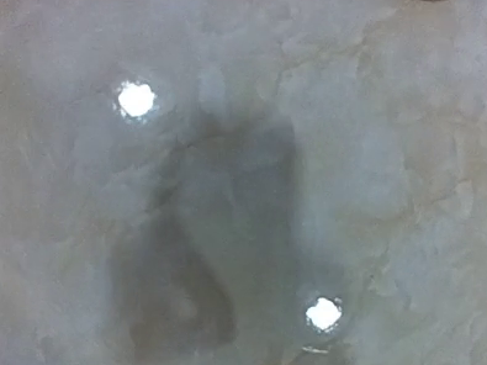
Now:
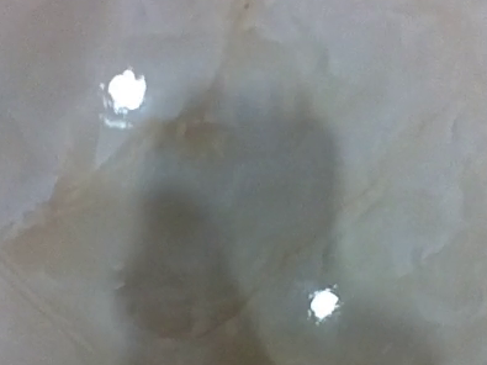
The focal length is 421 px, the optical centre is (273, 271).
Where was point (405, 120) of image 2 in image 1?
[442, 325]
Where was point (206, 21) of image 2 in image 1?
[346, 284]
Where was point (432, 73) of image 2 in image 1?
[462, 296]
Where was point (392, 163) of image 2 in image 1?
[432, 349]
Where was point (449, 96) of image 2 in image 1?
[469, 307]
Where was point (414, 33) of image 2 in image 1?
[457, 275]
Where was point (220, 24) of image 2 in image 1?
[353, 285]
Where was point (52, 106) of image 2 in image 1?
[253, 332]
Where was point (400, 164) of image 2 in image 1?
[436, 349]
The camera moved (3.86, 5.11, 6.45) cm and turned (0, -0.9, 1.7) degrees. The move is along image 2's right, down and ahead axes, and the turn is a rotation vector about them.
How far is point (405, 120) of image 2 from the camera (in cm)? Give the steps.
Same point in image 1: (442, 325)
Lens distortion: too large to triangulate
Depth by eye ≈ 8.3 cm
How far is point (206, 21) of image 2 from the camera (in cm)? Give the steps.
Same point in image 1: (346, 284)
Lens distortion: too large to triangulate
Depth by eye ≈ 7.0 cm
